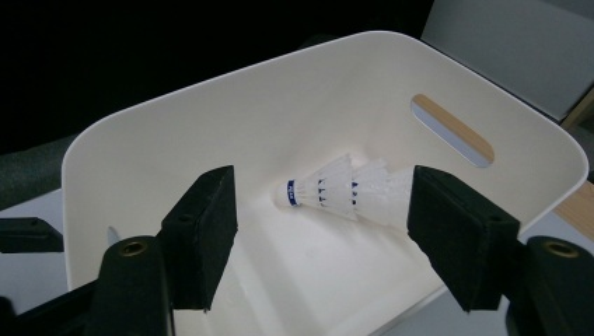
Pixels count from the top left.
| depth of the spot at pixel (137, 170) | 21.6cm. |
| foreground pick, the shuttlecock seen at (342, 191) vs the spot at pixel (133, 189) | The spot at pixel (133, 189). |
